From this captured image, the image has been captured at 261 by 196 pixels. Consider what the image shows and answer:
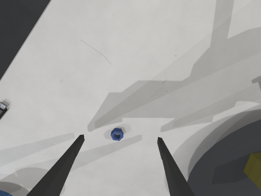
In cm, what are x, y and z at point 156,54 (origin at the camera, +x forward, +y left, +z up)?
(13.8, -3.0, 5.0)

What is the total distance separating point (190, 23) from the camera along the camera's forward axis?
126 millimetres

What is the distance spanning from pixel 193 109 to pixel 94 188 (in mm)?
234

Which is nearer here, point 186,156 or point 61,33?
point 61,33

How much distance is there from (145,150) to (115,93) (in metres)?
0.110

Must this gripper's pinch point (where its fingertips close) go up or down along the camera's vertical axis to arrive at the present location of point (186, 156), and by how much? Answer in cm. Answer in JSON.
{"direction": "down", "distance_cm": 4.5}

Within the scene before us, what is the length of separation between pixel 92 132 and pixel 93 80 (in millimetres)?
80

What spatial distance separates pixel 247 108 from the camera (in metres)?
0.170

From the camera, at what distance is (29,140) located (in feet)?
0.596

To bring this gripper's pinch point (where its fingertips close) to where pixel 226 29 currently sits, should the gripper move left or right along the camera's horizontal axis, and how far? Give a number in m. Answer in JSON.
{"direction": "right", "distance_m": 0.117}

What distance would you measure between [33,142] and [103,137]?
0.107m

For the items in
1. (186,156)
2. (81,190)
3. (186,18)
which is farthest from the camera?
(81,190)

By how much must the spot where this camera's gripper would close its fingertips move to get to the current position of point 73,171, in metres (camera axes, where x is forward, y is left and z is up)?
(0.046, 0.087, -0.074)

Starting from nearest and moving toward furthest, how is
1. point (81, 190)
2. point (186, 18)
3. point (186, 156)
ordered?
point (186, 18) → point (186, 156) → point (81, 190)

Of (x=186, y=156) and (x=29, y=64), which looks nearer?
(x=29, y=64)

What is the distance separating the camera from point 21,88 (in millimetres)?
149

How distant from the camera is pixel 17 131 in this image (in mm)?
175

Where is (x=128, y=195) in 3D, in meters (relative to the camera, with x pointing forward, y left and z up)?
(0.245, 0.004, -0.198)

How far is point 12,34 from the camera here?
68.7 centimetres

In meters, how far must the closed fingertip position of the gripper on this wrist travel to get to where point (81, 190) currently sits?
0.164

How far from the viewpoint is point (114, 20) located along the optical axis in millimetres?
123

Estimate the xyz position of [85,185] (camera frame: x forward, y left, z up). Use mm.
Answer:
(228, 85, -167)

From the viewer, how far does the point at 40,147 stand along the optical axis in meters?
0.188

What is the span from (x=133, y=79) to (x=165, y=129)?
0.093 m

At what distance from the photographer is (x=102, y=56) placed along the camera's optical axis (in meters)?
0.137

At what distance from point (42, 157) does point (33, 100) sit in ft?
0.342
